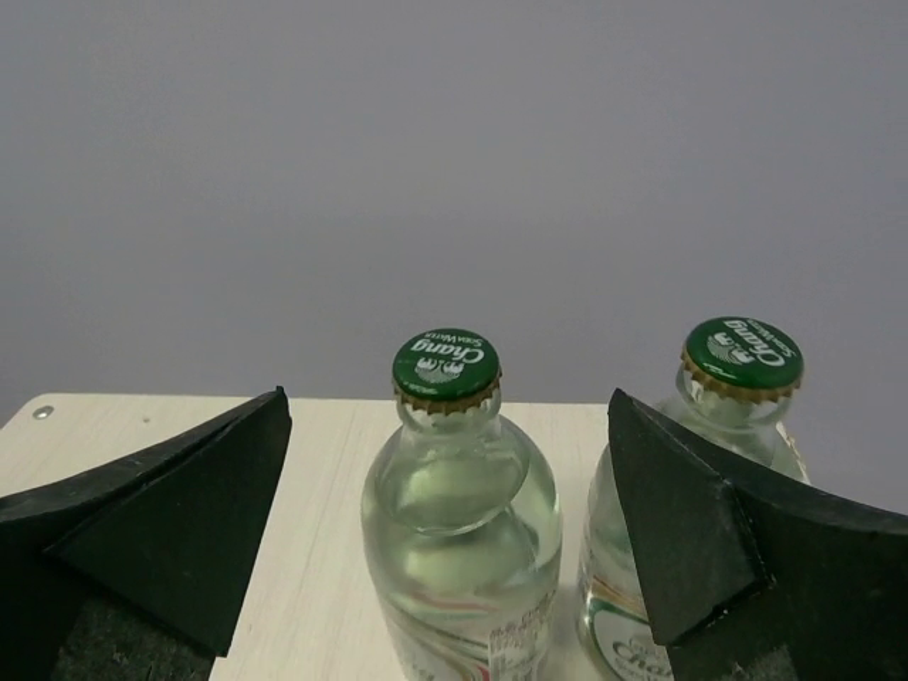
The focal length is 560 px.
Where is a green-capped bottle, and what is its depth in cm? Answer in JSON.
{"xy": [461, 514], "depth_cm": 14.6}
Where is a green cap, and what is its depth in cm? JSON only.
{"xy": [742, 358], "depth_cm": 12.9}
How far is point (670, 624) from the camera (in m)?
0.103
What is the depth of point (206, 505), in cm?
10.4
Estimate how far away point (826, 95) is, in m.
0.350
